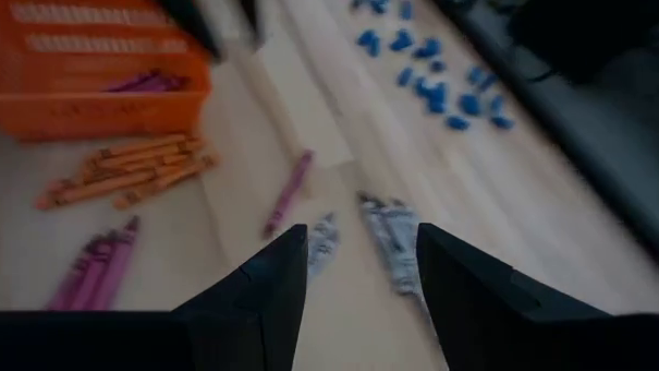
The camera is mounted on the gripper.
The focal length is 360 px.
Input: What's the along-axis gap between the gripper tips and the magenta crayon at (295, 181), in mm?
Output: 177 mm
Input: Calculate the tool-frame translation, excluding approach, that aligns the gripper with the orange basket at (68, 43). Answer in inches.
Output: 9.0 in to the left / 2.2 in up
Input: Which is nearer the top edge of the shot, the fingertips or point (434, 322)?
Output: The fingertips
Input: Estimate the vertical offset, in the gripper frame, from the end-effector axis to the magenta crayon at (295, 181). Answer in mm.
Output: 52 mm down
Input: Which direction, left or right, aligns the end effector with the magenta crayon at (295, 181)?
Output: Left
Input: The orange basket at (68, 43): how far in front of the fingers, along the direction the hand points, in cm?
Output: 21.9 cm
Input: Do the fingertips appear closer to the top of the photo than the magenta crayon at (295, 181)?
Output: No
